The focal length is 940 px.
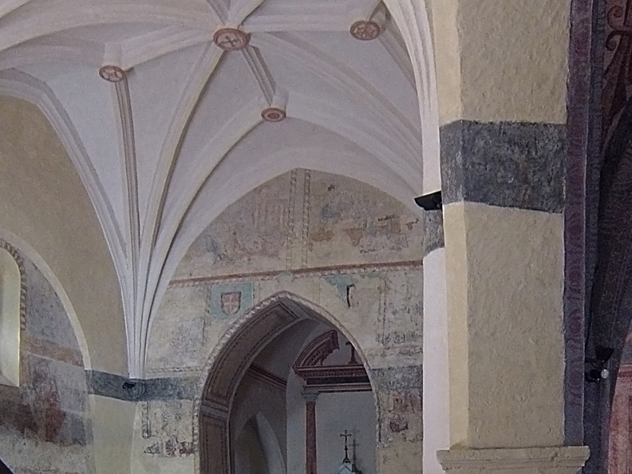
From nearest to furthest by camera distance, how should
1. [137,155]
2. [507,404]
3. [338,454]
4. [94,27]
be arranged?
[507,404]
[94,27]
[137,155]
[338,454]

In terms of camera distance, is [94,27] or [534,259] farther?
[94,27]

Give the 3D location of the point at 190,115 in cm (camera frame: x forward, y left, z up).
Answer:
(1660, 211, 207)

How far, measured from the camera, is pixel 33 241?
15.6m

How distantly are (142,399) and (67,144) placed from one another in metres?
5.00

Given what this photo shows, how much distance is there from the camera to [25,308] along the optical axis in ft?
50.8

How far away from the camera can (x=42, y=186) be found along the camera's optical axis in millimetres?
15902

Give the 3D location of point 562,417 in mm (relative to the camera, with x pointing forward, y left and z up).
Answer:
(4238, -1134, -833)

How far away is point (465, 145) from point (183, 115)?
41.4 feet

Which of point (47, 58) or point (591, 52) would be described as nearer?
point (591, 52)

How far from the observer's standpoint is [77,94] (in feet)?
53.2

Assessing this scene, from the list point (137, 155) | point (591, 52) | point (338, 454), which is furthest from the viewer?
point (338, 454)

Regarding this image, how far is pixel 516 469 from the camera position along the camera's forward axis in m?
4.21

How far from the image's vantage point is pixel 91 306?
17059 mm

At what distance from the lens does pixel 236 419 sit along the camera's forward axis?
21.6 m

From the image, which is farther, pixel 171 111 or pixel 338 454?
pixel 338 454

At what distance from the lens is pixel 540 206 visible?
4383mm

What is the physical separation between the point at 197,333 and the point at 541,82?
14.5m

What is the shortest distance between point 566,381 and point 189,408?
13104 millimetres

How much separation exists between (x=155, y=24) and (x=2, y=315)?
16.7ft

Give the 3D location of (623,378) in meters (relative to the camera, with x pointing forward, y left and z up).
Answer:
(17.34, -5.83, -2.69)

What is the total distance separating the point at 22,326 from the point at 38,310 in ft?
1.70

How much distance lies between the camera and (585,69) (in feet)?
18.1
